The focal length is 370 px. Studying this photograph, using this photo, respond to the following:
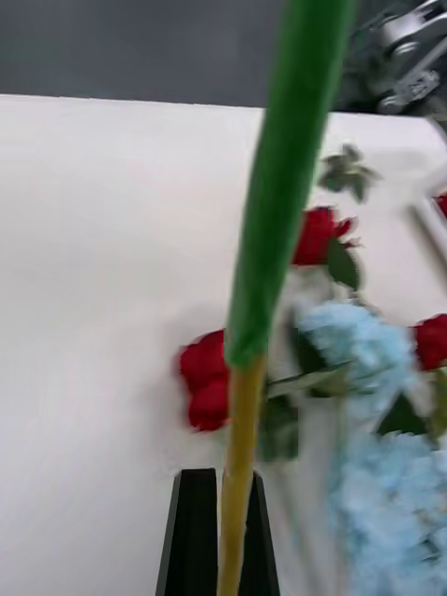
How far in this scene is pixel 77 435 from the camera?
26.8 cm

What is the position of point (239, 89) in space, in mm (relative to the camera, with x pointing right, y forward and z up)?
(97, 1922, 1106)

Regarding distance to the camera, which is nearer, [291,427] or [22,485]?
[22,485]

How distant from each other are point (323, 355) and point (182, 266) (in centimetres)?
16.7

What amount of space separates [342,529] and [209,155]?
43.0 centimetres

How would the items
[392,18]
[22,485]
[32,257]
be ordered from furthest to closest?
[392,18]
[32,257]
[22,485]

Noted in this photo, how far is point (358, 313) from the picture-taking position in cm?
36.5

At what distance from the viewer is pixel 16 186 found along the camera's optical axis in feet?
1.031

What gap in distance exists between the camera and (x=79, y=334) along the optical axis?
0.296m

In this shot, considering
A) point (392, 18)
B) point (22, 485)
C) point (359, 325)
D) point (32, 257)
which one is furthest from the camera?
point (392, 18)

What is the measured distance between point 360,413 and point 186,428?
21.6 centimetres

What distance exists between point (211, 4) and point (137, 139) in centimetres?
230.0

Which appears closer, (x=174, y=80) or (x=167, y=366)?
(x=167, y=366)

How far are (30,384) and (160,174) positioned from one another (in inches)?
9.96

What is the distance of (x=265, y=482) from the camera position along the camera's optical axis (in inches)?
12.99

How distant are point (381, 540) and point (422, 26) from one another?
2.077 meters

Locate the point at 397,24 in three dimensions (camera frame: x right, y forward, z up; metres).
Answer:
(0.806, 1.658, 1.258)

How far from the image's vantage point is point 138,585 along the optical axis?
0.252 metres

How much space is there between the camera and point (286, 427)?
0.336 metres

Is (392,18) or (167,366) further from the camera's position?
(392,18)

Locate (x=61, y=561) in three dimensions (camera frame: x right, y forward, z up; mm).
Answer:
(-105, 237, -173)

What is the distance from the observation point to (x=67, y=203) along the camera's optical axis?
0.333m

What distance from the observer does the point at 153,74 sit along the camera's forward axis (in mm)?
1652
